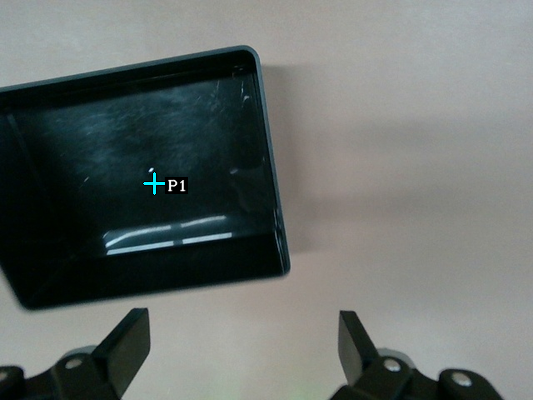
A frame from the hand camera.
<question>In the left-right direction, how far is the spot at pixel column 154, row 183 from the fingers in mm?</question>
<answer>Left: 137 mm</answer>
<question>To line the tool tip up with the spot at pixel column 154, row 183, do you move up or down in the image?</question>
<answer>Up</answer>
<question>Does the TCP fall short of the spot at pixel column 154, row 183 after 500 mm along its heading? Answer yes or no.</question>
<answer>No</answer>
